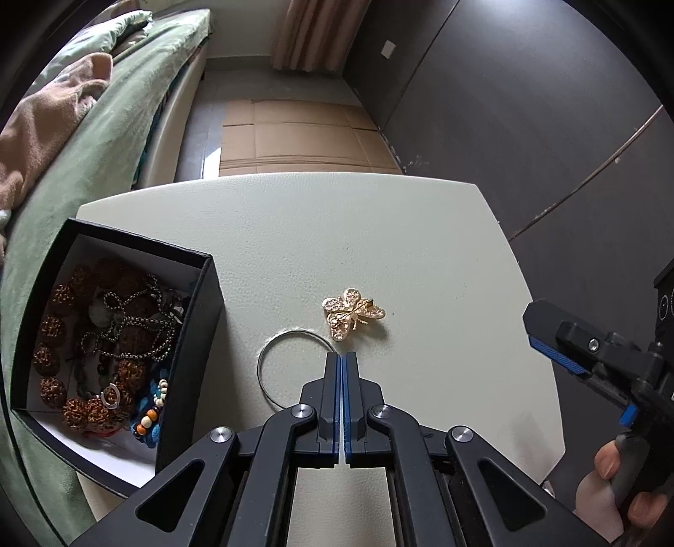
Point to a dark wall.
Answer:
[526,105]

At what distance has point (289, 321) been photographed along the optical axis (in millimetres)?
159

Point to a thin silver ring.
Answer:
(270,354)

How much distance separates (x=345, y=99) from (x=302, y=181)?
126.7 cm

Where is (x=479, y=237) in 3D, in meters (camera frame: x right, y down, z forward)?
(0.148, -0.058, 0.241)

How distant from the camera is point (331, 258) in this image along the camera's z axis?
184 millimetres

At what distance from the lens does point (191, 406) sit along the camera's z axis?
0.11 meters

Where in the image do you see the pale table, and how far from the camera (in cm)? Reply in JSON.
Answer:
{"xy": [379, 236], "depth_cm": 20.4}

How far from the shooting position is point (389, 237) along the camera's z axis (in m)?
0.21

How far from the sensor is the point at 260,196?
0.19m

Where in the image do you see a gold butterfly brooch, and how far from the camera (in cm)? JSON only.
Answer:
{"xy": [353, 314], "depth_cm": 16.7}

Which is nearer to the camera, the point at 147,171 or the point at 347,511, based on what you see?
the point at 347,511

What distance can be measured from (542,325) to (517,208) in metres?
0.61

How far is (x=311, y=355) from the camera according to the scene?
155 mm

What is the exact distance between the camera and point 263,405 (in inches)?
5.36

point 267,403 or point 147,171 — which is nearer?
point 267,403

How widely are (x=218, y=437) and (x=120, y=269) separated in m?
0.12

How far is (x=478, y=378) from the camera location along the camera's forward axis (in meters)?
0.18

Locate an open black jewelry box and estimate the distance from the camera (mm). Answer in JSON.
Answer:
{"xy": [198, 337], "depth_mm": 106}

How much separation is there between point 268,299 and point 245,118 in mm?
1036

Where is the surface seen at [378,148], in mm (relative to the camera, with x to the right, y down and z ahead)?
(163, -604, 958)

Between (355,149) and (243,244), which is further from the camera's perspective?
(355,149)
